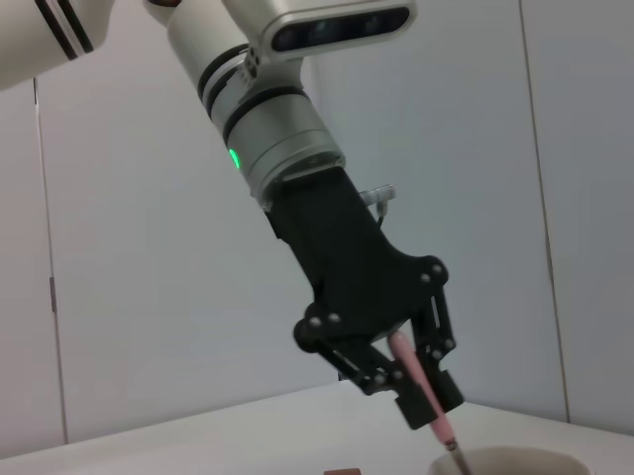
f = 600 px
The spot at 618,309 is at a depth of 0.588 m.
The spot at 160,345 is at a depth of 0.821 m.
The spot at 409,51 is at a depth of 0.811 m.
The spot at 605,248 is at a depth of 0.595 m.
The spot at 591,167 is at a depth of 0.601 m.
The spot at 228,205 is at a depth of 0.889 m.
